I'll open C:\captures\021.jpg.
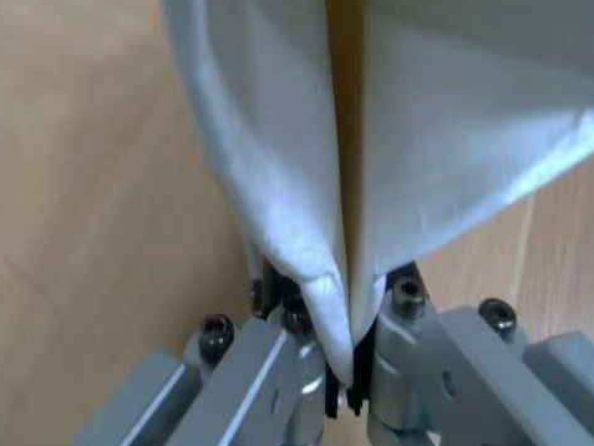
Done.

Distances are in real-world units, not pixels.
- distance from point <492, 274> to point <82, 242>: 0.16 m
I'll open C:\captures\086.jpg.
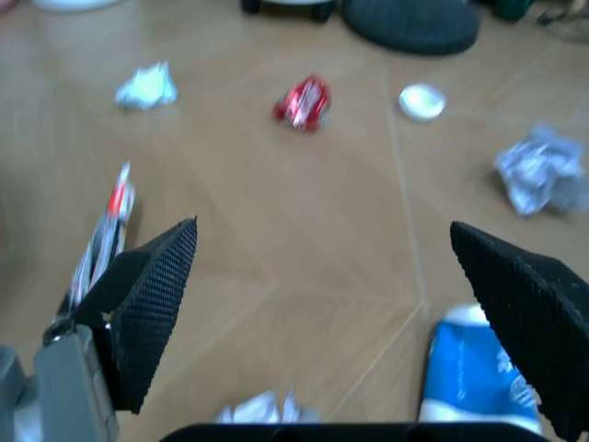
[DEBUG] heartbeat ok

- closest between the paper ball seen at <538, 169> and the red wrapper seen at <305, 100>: the paper ball
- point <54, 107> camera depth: 0.65 m
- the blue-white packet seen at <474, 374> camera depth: 0.31 m
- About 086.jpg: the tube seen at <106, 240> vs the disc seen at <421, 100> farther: the disc
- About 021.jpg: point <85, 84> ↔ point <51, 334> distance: 0.08 m
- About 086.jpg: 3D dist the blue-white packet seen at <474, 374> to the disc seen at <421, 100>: 0.48 m
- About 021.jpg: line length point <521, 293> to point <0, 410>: 0.19 m
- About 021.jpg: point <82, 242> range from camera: 0.15 m
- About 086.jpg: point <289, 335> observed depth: 0.38 m
